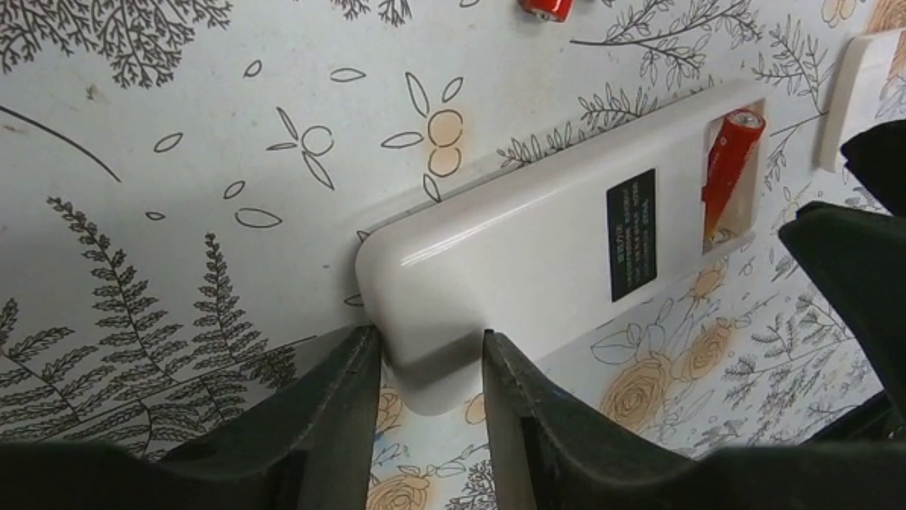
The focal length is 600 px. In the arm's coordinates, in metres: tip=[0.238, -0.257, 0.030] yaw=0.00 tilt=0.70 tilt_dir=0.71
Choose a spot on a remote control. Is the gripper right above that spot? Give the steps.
Remote control: pixel (569, 243)
Spot straight below the gripper: (430, 343)
Offset right in the image ≈ 0.037 m
Offset up in the image ≈ 0.021 m
Image right, in the arm's axes = (cos(yaw), sin(yaw)) = (cos(0.00), sin(0.00)) = (1.000, 0.000)
Image up, in the arm's axes = (-sin(yaw), cos(yaw)) = (0.000, 1.000)
Move = offset right × image right + offset up × image up = 0.037 × (1.000, 0.000) + 0.021 × (0.000, 1.000) = (0.037, 0.021) m
New position = tip + move = (0.238, -0.257) + (0.037, 0.021) = (0.275, -0.236) m
Length of the move = √(0.037² + 0.021²) = 0.043 m
Lined up (within 0.02 m)? 0.043 ≥ 0.02, so no
